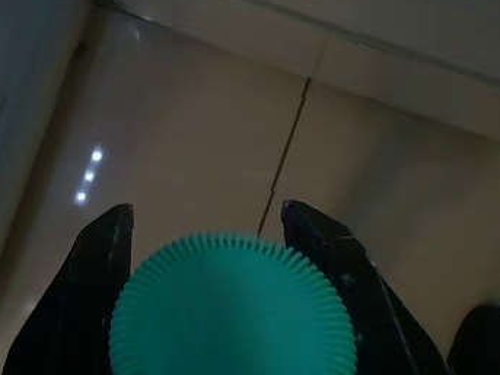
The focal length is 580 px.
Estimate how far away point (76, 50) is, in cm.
63.9
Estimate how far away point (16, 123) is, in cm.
53.2
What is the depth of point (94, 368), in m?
0.07
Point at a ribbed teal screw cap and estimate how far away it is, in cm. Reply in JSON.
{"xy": [235, 350], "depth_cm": 6.7}
